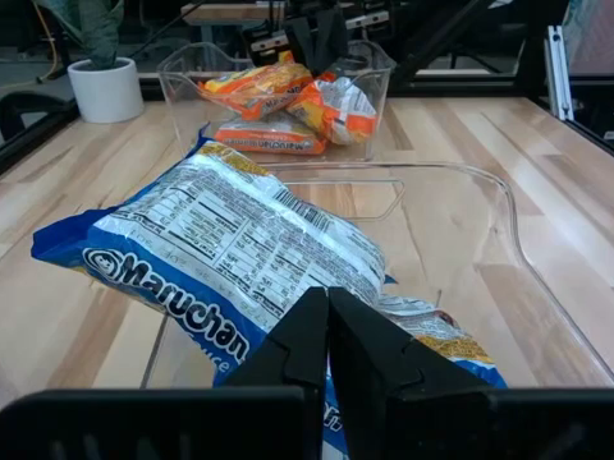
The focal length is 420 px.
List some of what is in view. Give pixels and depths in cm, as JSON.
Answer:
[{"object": "blue packet", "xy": [232, 256], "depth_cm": 16.0}]

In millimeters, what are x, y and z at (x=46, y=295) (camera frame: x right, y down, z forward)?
(-196, 50, 300)

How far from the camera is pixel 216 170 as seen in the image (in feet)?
0.612

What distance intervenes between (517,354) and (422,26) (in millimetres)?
592

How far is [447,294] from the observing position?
316 millimetres

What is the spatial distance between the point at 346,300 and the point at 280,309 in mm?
67

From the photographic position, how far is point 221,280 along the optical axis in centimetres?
15.2

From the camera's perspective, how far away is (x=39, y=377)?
0.238 meters

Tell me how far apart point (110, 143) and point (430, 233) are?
43.5 centimetres

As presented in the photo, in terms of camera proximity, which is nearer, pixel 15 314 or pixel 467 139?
pixel 15 314

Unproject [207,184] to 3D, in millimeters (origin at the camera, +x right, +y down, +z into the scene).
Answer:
(-43, -20, 177)

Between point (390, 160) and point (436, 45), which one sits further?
point (436, 45)

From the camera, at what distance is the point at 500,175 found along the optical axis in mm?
476

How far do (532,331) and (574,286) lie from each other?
2.73 inches

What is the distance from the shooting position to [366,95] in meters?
0.483

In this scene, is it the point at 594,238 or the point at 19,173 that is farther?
the point at 19,173

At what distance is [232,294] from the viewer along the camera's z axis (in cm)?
15.1

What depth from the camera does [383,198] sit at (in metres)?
0.432
